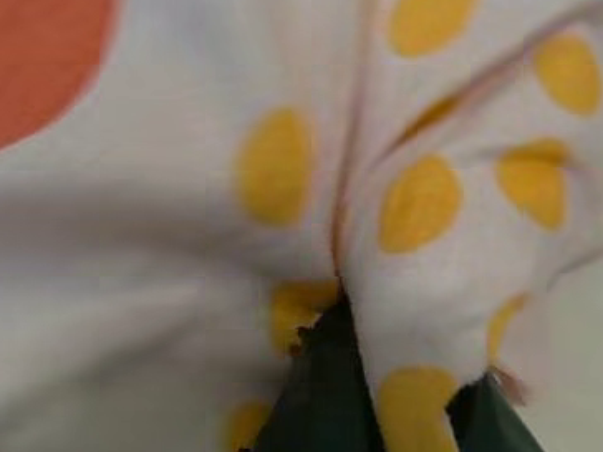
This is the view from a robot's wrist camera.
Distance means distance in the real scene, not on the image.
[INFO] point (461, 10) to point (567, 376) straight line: 57 mm
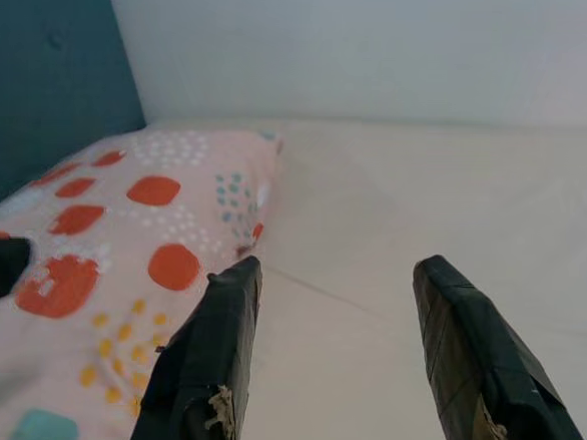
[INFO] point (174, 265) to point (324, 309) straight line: 193 mm
